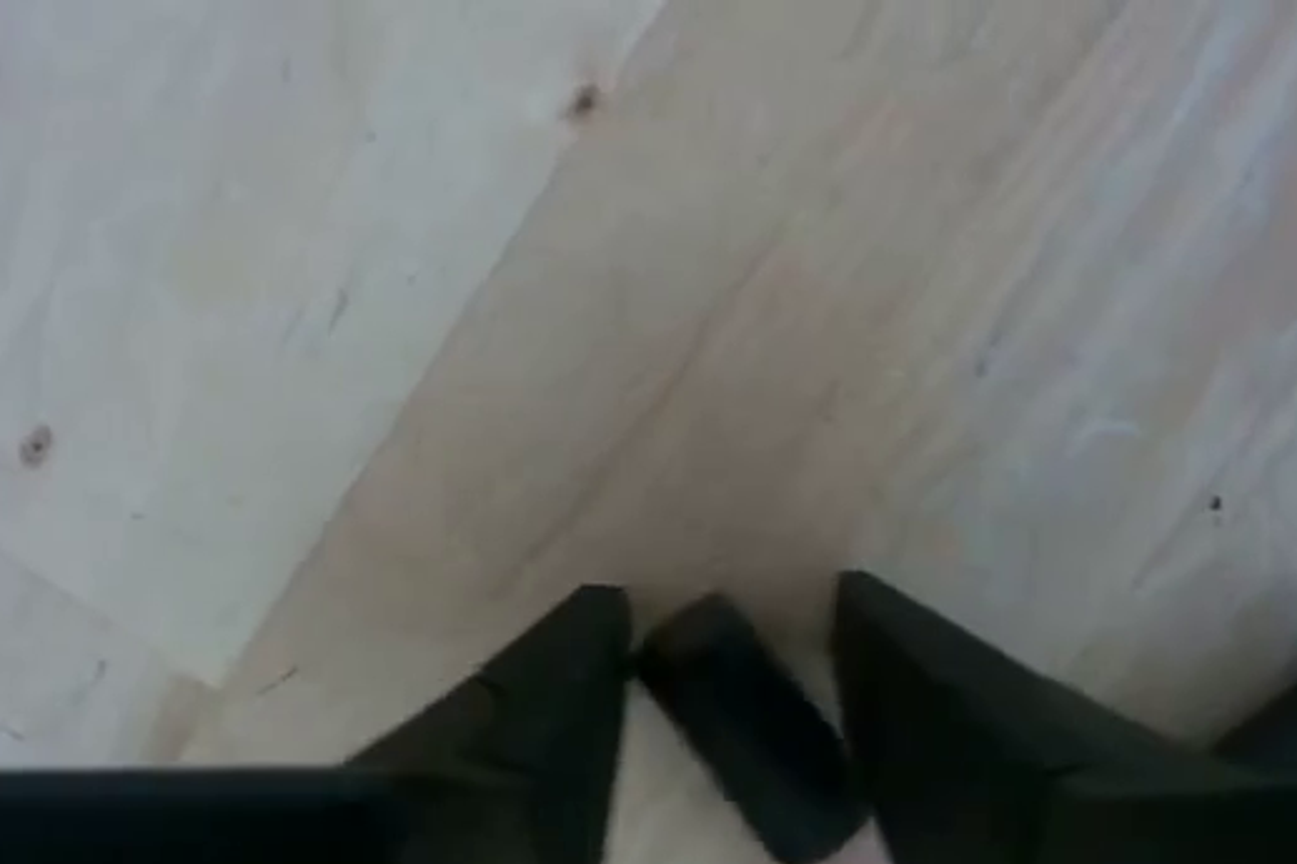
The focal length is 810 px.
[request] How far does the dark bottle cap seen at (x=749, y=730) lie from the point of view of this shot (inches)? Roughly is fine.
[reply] Close to 4 in.
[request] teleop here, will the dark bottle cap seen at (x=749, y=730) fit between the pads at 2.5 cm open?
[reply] Yep.
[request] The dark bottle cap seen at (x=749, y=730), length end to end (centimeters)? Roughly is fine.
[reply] It measures roughly 3 cm.
